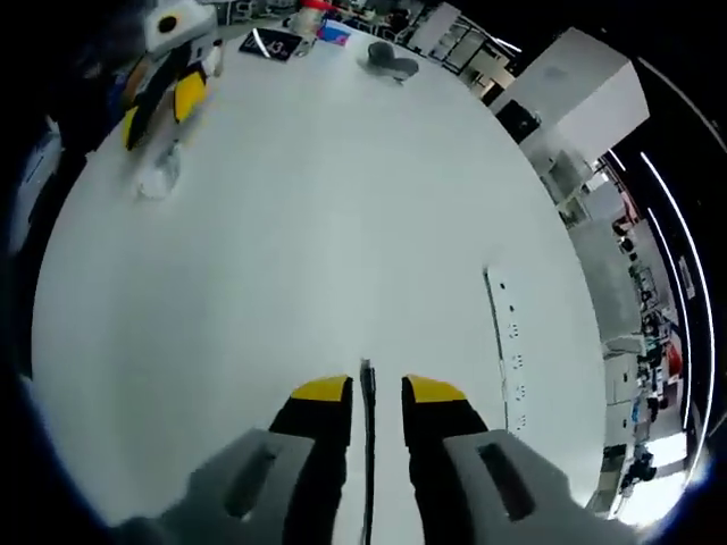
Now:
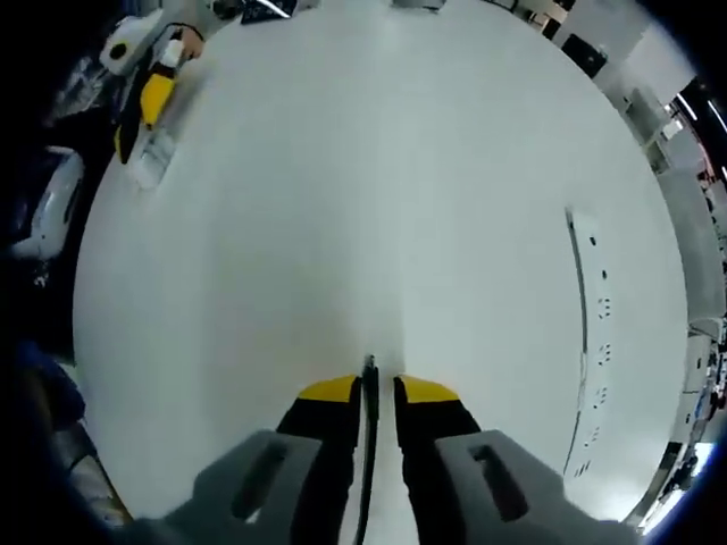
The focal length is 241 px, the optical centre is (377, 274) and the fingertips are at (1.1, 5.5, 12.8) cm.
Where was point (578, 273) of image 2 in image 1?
[491, 306]
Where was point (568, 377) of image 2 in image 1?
[490, 376]
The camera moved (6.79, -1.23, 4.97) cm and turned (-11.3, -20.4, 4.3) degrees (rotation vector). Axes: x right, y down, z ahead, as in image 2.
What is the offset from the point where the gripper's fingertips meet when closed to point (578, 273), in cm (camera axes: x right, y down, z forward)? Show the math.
In image 1: (491, 306)
Lens distortion: too large to triangulate
Estimated depth ≈ 15.4 cm
Right of the camera ≈ 17.5 cm
Down from the camera ≈ -0.2 cm
From the fingertips = (right, down, depth) - fingertips = (17.5, -0.2, 15.4) - (1.1, 5.5, 12.8) = (16.4, -5.7, 2.6) cm
Between the fingers? no
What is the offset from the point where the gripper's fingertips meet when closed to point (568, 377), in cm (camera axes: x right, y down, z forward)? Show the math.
In image 1: (490, 376)
Lens distortion: too large to triangulate
Estimated depth ≈ 13.3 cm
Right of the camera ≈ 15.3 cm
Down from the camera ≈ 8.2 cm
From the fingertips = (right, down, depth) - fingertips = (15.3, 8.2, 13.3) - (1.1, 5.5, 12.8) = (14.2, 2.7, 0.5) cm
Between the fingers? no
